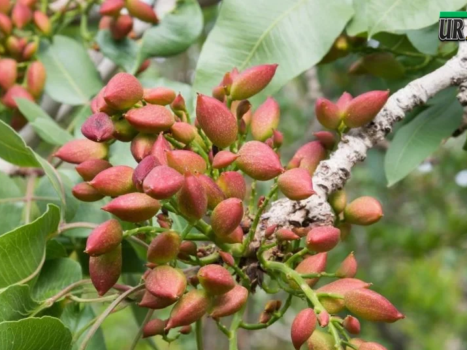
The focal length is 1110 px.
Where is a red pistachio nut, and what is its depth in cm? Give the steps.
Location: (133, 207)
Edge pixels: (102, 207), (160, 206)
Size in pixels = √((160 - 102)² + (207 - 206)²) = 58 px
Physical size ≈ 2.2 cm
Depth = focal length × physical size / size in pixels = 1110 × 2.2 / 58 = 42.1 cm
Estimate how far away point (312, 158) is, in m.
0.475
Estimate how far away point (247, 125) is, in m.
0.484
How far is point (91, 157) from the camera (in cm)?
46.3
